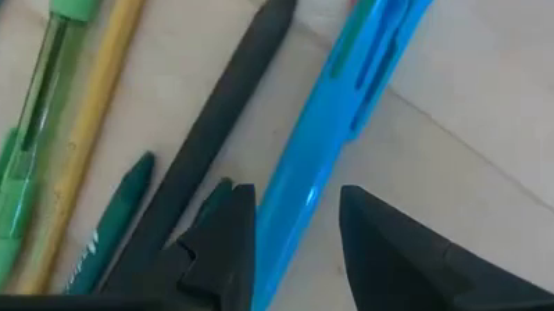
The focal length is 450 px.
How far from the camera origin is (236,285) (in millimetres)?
74

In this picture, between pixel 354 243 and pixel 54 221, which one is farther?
pixel 54 221

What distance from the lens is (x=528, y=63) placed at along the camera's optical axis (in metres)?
0.120

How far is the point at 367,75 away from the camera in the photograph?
0.116 m

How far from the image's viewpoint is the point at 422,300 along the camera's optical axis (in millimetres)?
67

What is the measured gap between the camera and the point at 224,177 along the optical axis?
0.438ft

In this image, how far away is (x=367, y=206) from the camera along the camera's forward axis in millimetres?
94

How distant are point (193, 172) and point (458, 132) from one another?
0.074 metres

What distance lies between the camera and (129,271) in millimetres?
138

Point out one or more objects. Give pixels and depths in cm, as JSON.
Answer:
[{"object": "pens", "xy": [338, 122], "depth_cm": 11.7}]

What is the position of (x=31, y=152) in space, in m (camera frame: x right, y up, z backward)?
(-0.075, 0.001, -0.134)

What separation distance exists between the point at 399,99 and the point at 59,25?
99 mm

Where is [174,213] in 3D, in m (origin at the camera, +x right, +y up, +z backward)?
(-0.030, -0.017, -0.134)

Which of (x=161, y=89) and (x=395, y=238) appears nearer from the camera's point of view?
(x=395, y=238)

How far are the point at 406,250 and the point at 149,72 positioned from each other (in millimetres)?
90

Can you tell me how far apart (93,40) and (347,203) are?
0.088 metres

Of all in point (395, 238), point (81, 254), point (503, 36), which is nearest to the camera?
point (395, 238)

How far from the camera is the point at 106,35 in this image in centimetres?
12.8
